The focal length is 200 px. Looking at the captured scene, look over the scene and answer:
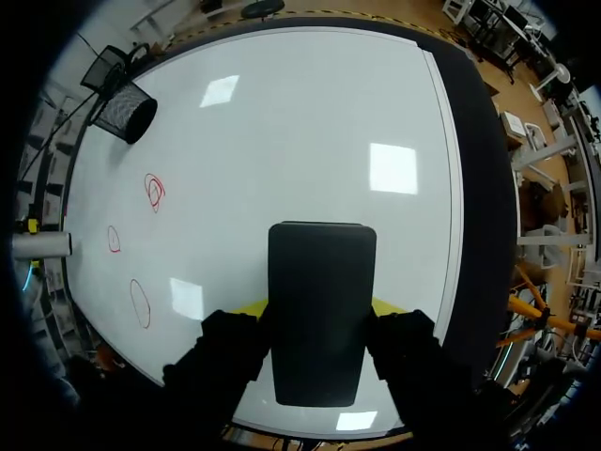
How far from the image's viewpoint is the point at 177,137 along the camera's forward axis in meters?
0.18

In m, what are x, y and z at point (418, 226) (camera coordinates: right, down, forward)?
(0.095, 0.001, 0.163)

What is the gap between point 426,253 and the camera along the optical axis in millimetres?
161

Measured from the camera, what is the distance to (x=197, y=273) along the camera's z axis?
0.17 m

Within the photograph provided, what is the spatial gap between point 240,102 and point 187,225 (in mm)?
145

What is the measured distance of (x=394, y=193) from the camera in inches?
6.52

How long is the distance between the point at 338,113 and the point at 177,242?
0.21 m

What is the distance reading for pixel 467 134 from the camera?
0.17 m

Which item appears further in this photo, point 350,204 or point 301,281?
point 350,204

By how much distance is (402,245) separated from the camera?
163mm

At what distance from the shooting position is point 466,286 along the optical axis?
0.515ft

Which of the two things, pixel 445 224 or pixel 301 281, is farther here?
pixel 445 224

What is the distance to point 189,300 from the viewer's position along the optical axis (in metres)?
0.17

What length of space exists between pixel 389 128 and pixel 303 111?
0.09 meters

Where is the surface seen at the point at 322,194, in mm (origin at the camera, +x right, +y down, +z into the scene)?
(7, -27, 169)

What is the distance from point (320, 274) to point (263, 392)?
19.4 cm

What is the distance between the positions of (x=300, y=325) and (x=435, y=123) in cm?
22.8

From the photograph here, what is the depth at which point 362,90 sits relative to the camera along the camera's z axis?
0.566 feet

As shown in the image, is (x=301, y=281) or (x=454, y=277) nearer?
(x=301, y=281)

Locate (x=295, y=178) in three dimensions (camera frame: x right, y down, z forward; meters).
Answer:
(-0.016, -0.041, 0.171)
